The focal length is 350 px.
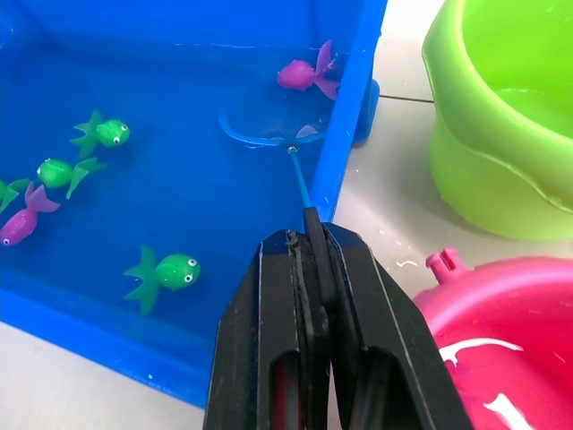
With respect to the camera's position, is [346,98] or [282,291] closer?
[282,291]

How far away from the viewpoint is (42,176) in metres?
0.201

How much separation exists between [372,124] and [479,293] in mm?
134

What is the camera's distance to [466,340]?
15.7 cm

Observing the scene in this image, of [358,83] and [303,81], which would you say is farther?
[303,81]

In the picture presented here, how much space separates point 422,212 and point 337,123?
98 millimetres

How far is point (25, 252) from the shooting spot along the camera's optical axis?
20.1 centimetres

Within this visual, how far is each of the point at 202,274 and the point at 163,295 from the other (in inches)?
0.85

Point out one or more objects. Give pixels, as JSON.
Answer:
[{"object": "net", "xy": [269, 131]}]

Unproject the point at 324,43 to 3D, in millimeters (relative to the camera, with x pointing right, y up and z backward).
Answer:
(22, 99, -205)

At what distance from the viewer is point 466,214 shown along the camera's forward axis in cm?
18.1

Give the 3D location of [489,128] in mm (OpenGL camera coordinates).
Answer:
(68, 28, -117)

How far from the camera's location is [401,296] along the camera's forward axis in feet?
0.210

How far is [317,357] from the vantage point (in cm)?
6.0

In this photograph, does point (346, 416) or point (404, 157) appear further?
point (404, 157)

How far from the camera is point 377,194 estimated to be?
8.12 inches

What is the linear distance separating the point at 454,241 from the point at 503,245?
2.4 centimetres

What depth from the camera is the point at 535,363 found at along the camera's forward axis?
0.497ft
